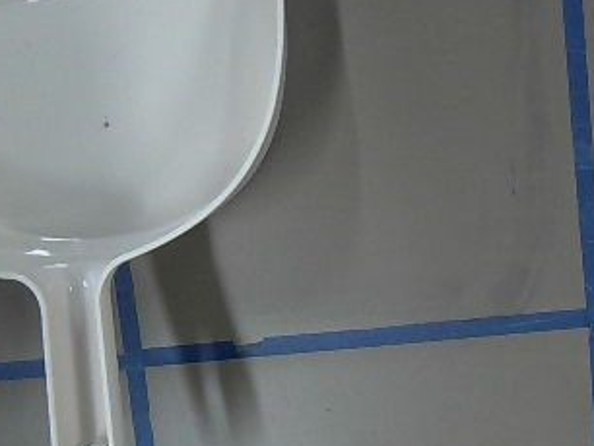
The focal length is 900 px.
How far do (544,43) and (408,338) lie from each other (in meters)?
0.164

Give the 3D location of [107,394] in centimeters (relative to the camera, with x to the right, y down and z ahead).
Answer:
(-8.4, 7.7, 41.1)

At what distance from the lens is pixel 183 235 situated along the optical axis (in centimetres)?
48.3

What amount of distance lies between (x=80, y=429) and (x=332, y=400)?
12.7 centimetres

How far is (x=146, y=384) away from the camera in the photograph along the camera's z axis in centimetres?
48.8

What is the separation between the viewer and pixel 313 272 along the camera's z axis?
470mm

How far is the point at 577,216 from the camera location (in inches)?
17.45

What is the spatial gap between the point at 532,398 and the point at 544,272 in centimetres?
6.6

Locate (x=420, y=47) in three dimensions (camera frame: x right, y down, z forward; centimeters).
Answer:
(6.2, -8.8, 45.6)

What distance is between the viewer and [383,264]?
1.518 feet

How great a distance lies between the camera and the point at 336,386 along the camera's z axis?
46.9 cm

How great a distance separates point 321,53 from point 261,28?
0.032 metres

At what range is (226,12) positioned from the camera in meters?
0.473

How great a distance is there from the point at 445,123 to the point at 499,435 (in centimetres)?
16.4

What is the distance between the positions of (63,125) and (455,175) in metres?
0.204

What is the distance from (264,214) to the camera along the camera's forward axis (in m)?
0.474

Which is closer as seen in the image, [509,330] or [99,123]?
[509,330]

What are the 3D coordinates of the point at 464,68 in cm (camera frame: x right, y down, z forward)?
(8.4, -7.7, 45.2)

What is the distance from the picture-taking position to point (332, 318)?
46.8cm
